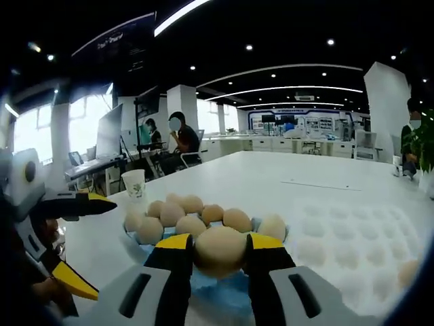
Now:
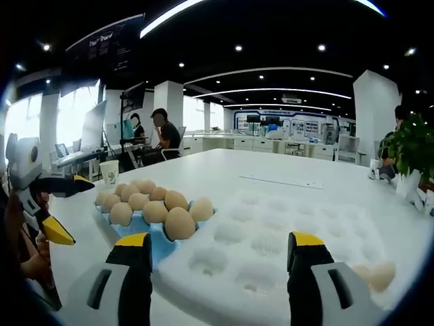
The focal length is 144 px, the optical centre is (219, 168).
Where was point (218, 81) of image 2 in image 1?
[230, 83]
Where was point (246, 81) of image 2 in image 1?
[258, 80]
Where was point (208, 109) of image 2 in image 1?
[222, 111]
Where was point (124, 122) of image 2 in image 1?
[140, 128]
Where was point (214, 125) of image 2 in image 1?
[229, 127]
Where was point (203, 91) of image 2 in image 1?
[215, 93]
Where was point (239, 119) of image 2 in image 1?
[254, 119]
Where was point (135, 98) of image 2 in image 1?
[150, 103]
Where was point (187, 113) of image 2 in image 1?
[201, 116]
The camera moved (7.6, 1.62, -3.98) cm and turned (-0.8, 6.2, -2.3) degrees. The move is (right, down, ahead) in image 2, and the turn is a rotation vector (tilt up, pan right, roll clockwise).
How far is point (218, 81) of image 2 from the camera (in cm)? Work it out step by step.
Same point in image 1: (230, 83)
Lens distortion: too large to triangulate
Depth ≈ 448.4 cm
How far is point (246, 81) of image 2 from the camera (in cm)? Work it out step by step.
Same point in image 1: (258, 80)
Lens distortion: too large to triangulate
Depth ≈ 436.6 cm
